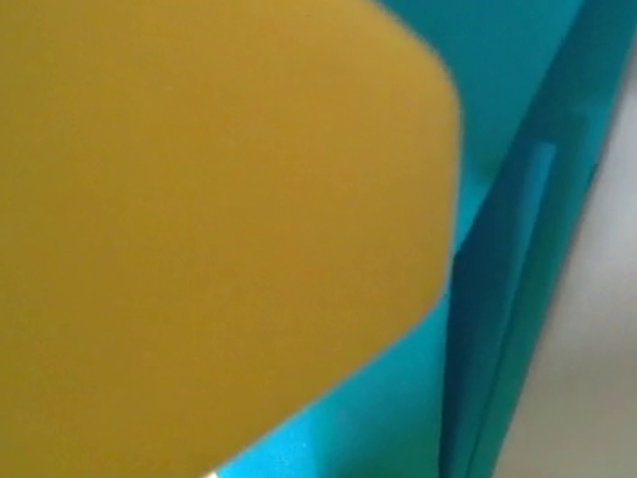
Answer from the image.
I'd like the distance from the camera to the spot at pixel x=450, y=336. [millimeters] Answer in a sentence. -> Relative to the camera, the spot at pixel x=450, y=336 sits at a depth of 76 millimetres.
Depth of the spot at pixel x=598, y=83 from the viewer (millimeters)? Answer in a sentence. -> The distance between the lens and the spot at pixel x=598, y=83 is 65 millimetres.
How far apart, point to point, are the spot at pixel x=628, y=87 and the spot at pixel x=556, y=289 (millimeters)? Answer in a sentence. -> Measured in 3D, the distance from the spot at pixel x=628, y=87 to the spot at pixel x=556, y=289 is 20 millimetres.
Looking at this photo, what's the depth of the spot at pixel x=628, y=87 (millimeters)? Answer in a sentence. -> Along the camera's viewing axis, the spot at pixel x=628, y=87 is 65 millimetres out.
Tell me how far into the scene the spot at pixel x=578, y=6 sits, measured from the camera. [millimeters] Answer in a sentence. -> The depth of the spot at pixel x=578, y=6 is 64 millimetres.
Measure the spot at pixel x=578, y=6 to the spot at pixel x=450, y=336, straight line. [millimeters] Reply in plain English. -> Straight-line distance, the spot at pixel x=578, y=6 to the spot at pixel x=450, y=336: 34 millimetres.
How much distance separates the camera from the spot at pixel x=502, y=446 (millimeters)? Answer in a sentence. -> The image puts the spot at pixel x=502, y=446 at a depth of 75 millimetres.
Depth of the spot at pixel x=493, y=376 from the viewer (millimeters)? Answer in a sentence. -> Seen from the camera, the spot at pixel x=493, y=376 lies at a depth of 74 millimetres.
